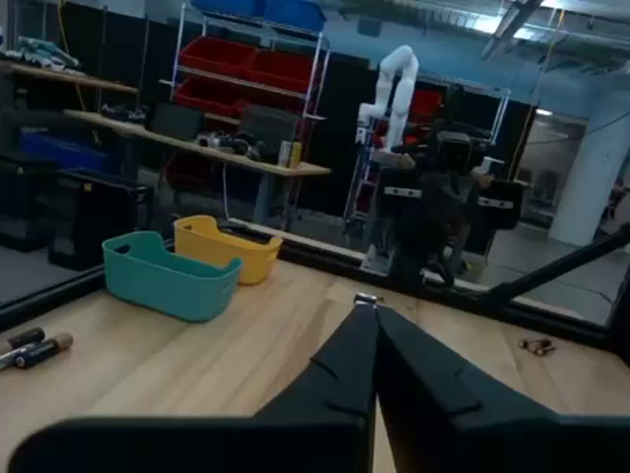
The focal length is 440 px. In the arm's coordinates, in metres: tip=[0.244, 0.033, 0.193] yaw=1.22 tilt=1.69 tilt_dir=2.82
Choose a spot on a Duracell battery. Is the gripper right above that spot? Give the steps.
Duracell battery: at (60, 343)
Where the gripper would land: below the picture
Error right in the picture ≈ -0.221 m
Error up in the picture ≈ 0.263 m
Picture right, in the arm's axes = (cos(yaw), sin(yaw)) = (cos(1.22), sin(1.22)) = (0.344, 0.939)
Picture up, in the arm's axes = (-sin(yaw), cos(yaw)) = (-0.939, 0.344)
Move = error right × picture right + error up × picture up = -0.221 × (0.344, 0.939) + 0.263 × (-0.939, 0.344) = (-0.323, -0.117) m
Target = tip + move = (0.244, 0.033) + (-0.323, -0.117) = (-0.079, -0.084) m
Distance to move = √((-0.323)² + (-0.117)²) = 0.344 m
Lined up (within 0.02 m)? 0.344 ≥ 0.02, so no
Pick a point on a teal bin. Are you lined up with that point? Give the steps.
Teal bin: at (156, 278)
Where the gripper would land: below the picture
Error right in the picture ≈ -0.180 m
Error up in the picture ≈ 0.370 m
Picture right, in the arm's axes = (cos(yaw), sin(yaw)) = (cos(1.22), sin(1.22)) = (0.344, 0.939)
Picture up, in the arm's axes = (-sin(yaw), cos(yaw)) = (-0.939, 0.344)
Move = error right × picture right + error up × picture up = -0.180 × (0.344, 0.939) + 0.370 × (-0.939, 0.344) = (-0.409, -0.042) m
Target = tip + move = (0.244, 0.033) + (-0.409, -0.042) = (-0.165, -0.009) m
Distance to move = √((-0.409)² + (-0.042)²) = 0.411 m
Lined up (within 0.02 m)? 0.411 ≥ 0.02, so no
